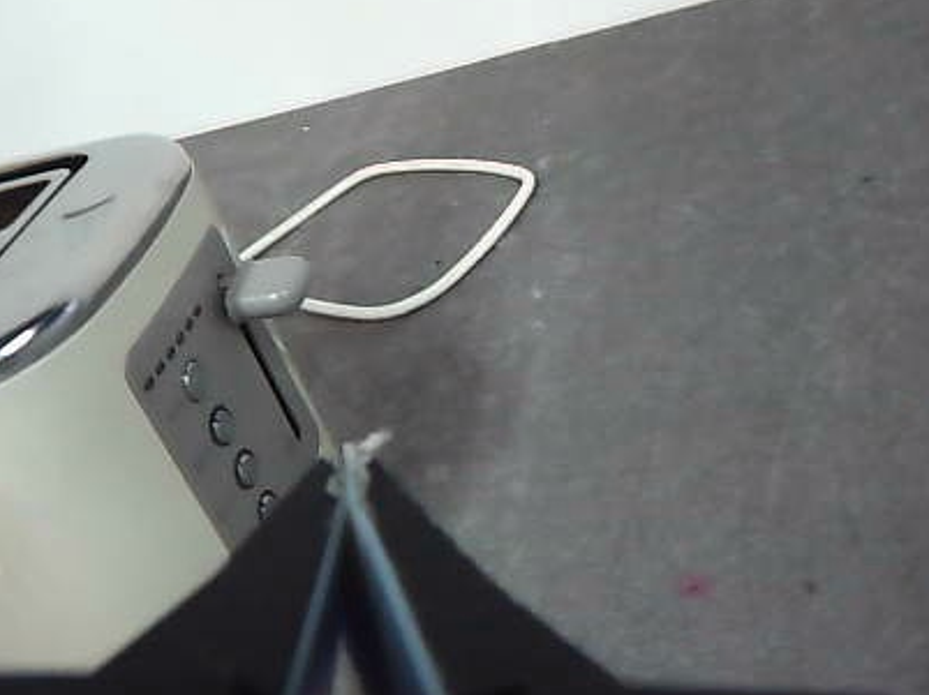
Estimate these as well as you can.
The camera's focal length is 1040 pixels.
The separation between the fingertips and the toaster at pixel (1, 486) measures 20.6 centimeters.
From the end effector fingertips to the button at pixel (220, 423) it is 22.8 centimeters.
